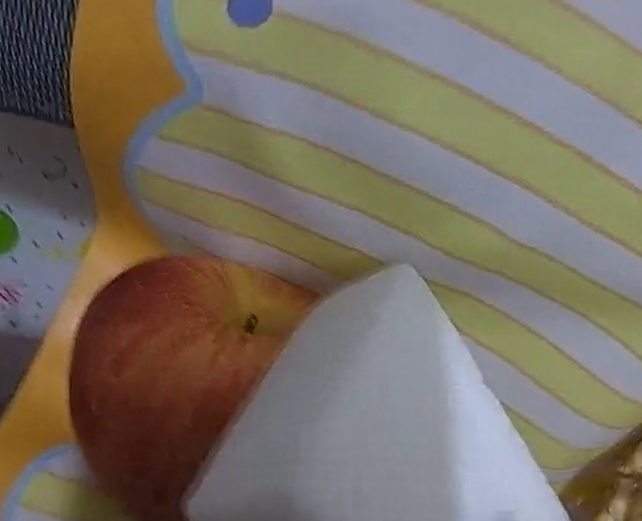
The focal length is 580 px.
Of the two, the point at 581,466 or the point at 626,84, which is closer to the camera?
the point at 626,84

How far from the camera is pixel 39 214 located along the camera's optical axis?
0.327 m

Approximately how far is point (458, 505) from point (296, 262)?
0.274ft

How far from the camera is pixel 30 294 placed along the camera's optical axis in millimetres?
367

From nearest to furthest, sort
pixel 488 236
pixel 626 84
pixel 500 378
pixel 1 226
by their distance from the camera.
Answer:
pixel 626 84
pixel 488 236
pixel 500 378
pixel 1 226

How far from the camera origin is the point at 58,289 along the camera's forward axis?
0.365 m

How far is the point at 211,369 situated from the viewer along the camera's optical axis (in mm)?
121

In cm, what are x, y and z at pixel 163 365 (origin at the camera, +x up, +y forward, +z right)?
(-2.1, 12.0, -3.4)

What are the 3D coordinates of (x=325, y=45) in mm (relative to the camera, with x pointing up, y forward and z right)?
(46, 116, 0)

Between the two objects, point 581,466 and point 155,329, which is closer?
point 155,329

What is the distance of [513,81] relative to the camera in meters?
0.113

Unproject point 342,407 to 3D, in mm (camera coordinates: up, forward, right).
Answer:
(-23, 89, 3)

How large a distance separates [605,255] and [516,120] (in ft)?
0.136

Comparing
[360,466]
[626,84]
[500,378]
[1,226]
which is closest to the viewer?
[360,466]

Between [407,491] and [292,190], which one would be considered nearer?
[407,491]

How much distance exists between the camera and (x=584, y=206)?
12.4 centimetres

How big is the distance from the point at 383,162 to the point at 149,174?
0.061 m

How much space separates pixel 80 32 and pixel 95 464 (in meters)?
0.102

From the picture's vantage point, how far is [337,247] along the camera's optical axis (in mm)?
149

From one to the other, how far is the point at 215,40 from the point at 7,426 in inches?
4.95

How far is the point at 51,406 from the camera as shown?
163mm

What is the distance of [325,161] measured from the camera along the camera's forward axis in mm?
132

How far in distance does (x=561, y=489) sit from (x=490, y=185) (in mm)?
126
